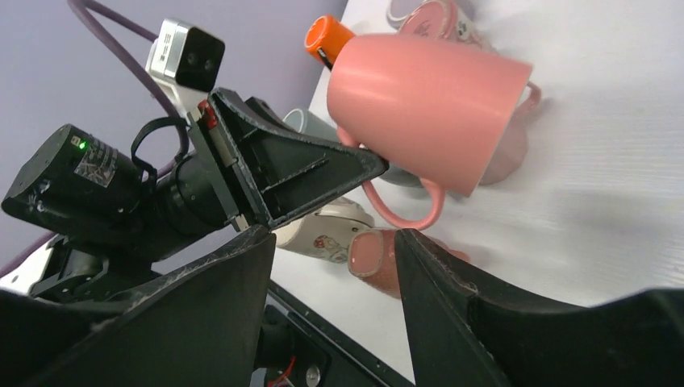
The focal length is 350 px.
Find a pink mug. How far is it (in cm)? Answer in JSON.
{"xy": [426, 113], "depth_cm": 18.4}
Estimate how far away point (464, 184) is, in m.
0.194
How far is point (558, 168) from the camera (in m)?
0.339
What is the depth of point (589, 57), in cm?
35.0
